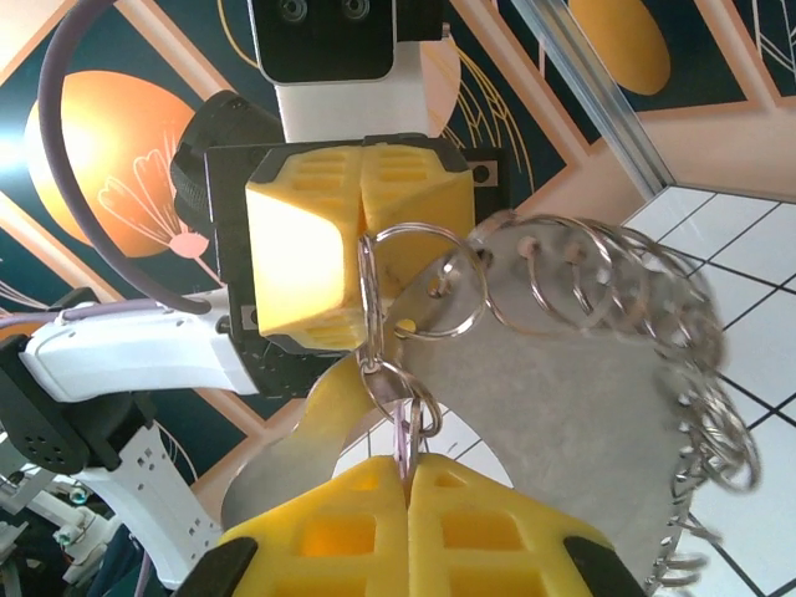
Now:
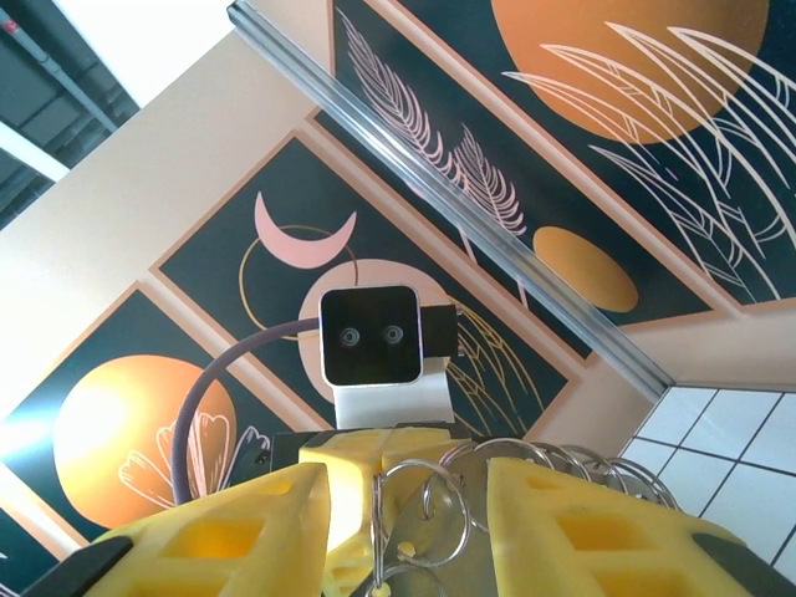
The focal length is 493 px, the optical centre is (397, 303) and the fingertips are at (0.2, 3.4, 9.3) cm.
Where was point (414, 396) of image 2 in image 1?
[383, 96]
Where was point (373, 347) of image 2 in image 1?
[328, 26]
